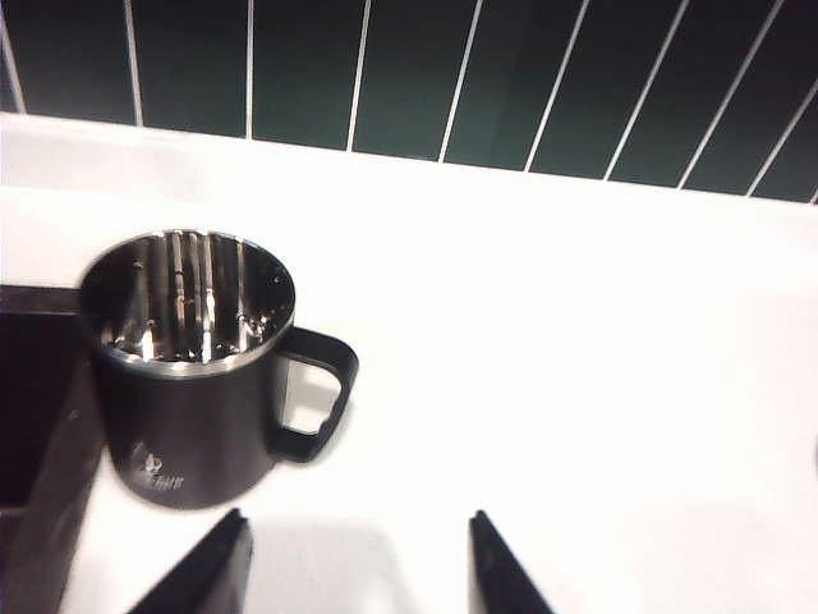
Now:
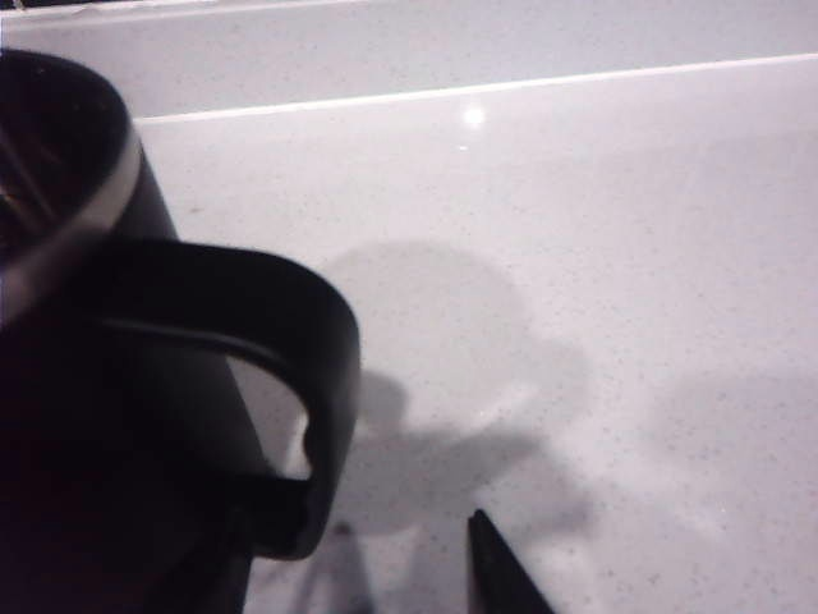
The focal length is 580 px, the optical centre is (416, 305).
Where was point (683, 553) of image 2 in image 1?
[475, 499]
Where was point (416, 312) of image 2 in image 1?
[363, 364]
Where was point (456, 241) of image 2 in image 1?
[391, 326]
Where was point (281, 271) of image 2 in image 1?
[338, 349]
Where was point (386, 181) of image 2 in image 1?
[354, 279]
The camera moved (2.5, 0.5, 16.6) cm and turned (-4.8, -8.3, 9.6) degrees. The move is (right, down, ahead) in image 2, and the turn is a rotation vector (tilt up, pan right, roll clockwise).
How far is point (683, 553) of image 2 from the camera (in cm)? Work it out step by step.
In image 1: (475, 499)
Lens distortion: small
Corrected for the turn = (475, 499) rotated by (4.8, 8.3, -9.6) degrees = (587, 432)
Shift in y = 432 − 553 = -121 px
Pixels from centre = 432 − 305 = 127 px
Depth = (focal length × move down − pixels from centre × move ahead) ÷ shift = (580 × 0.5 − 127 × 16.6) ÷ (-121) = (290 − 2108.2) ÷ (-121) = -1818.2 ÷ (-121) = 15.0 cm
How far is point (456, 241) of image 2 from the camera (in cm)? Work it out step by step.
In image 1: (391, 326)
Lens distortion: small
Corrected for the turn = (391, 326) rotated by (4.8, 8.3, -9.6) degrees = (475, 274)
Shift in y = 274 − 241 = 33 px
Pixels from centre = 274 − 305 = -31 px
Depth = (focal length × move down − pixels from centre × move ahead) ÷ shift = (580 × 0.5 − (-31) × 16.6) ÷ 33 = (290 − (-514.6)) ÷ 33 = 804.6 ÷ 33 = 24.4 cm
